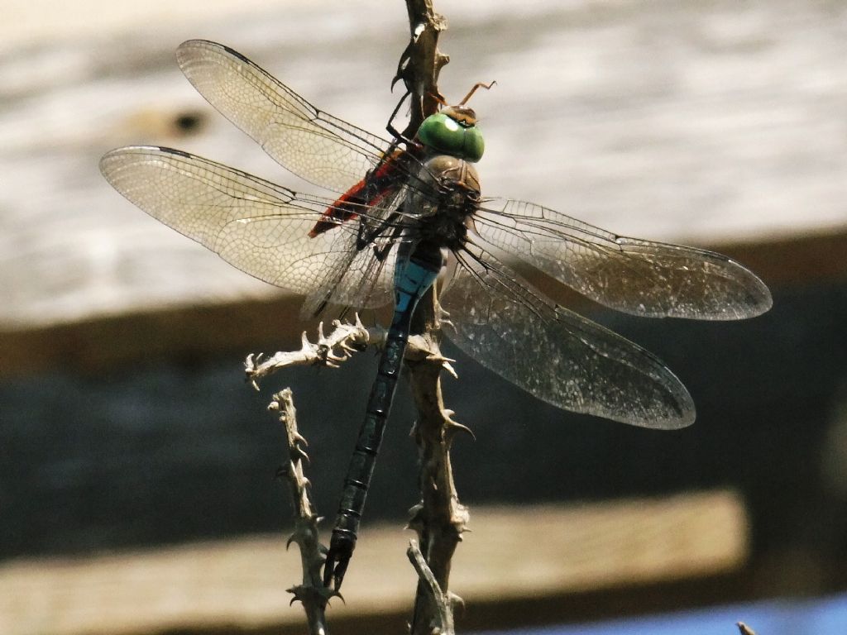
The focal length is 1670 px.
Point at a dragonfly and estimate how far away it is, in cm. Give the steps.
Location: (415, 243)
Edges: (110, 151), (690, 395)
Span in the image = sqrt((690 - 110)**2 + (395 - 151)**2) = 629 px
Physical span ~ 8.3 cm
Depth = focal length * physical span / span in the image = 1670 * 8.3 / 629 = 22.0 cm
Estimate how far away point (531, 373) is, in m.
0.218
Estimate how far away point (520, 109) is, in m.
0.249
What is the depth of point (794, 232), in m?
0.225
